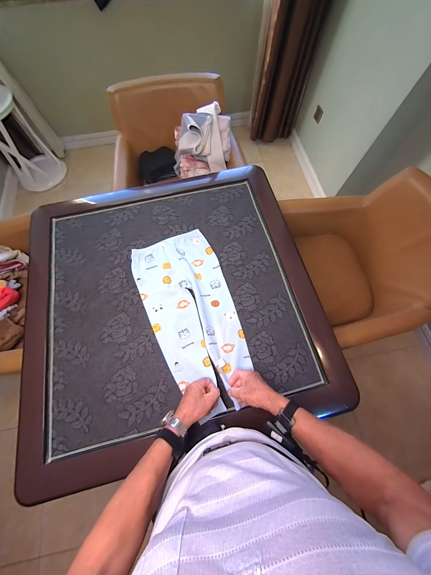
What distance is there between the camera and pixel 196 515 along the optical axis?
0.830ft

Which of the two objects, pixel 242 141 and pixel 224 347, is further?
pixel 242 141

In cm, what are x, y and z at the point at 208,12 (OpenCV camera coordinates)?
(-4.5, -189.4, 141.6)

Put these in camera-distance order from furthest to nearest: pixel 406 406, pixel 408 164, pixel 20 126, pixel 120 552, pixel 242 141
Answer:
1. pixel 242 141
2. pixel 20 126
3. pixel 408 164
4. pixel 406 406
5. pixel 120 552

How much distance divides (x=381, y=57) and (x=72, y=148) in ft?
7.58

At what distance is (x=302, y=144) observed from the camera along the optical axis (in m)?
1.77

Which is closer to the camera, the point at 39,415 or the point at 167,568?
the point at 167,568

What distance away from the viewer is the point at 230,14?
4.613 feet

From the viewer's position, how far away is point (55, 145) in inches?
70.92

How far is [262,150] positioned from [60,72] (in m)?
1.69

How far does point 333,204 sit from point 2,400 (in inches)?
90.69

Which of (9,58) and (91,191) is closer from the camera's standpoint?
(9,58)

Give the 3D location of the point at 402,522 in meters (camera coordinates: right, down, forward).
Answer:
(0.234, 0.293, 0.257)

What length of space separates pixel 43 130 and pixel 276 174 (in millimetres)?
1961

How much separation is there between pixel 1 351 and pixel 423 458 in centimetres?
213.3

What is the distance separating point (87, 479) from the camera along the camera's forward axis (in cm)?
59.4

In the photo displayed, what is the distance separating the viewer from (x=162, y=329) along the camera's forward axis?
2.136 feet

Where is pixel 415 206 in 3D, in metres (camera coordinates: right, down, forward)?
(0.723, -0.292, 0.741)

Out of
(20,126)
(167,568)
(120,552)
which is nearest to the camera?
(167,568)

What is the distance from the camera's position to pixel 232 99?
1.87 m

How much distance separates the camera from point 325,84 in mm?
1434

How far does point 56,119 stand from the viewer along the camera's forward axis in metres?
1.76

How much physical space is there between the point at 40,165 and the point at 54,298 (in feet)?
5.91
